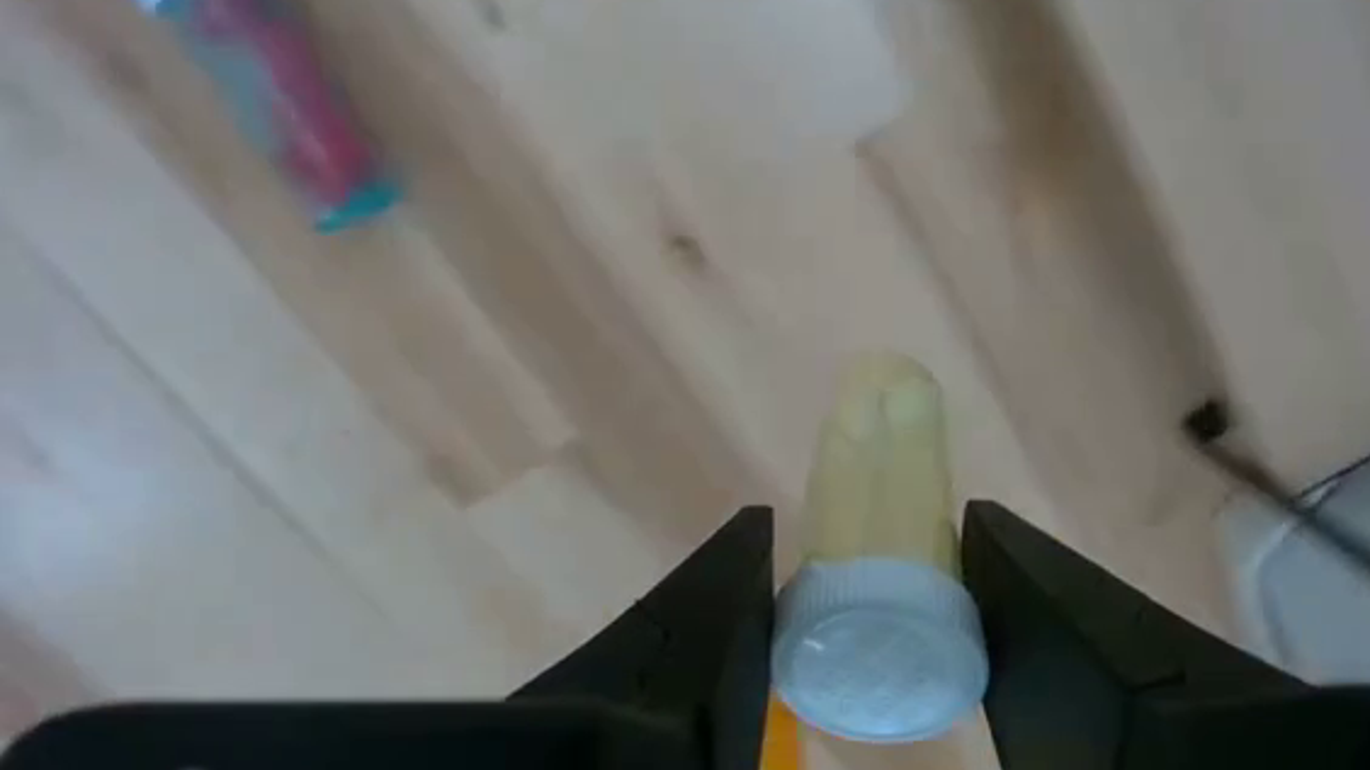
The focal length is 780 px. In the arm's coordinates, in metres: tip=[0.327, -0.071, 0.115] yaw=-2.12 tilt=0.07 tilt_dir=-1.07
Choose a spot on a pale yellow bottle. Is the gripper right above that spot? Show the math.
Pale yellow bottle: at (878, 647)
Going straight down, the gripper lands at: (862, 537)
Gap right in the picture: about -0.002 m
Gap up in the picture: about 0.000 m
Picture right, in the arm's axes = (cos(yaw), sin(yaw)) = (cos(-2.12), sin(-2.12)) = (-0.522, -0.853)
Picture up, in the arm's axes = (-sin(yaw), cos(yaw)) = (0.853, -0.522)
Move = gap right * picture right + gap up * picture up = -0.002 * (-0.522, -0.853) + 0.000 * (0.853, -0.522) = (0.001, 0.002) m
Goal = tip + move = (0.327, -0.071) + (0.001, 0.002) = (0.328, -0.069) m
Length of the move = sqrt(0.001^2 + 0.002^2) = 0.002 m
Lined up (within 0.02 m)? 0.002 < 0.02, so yes
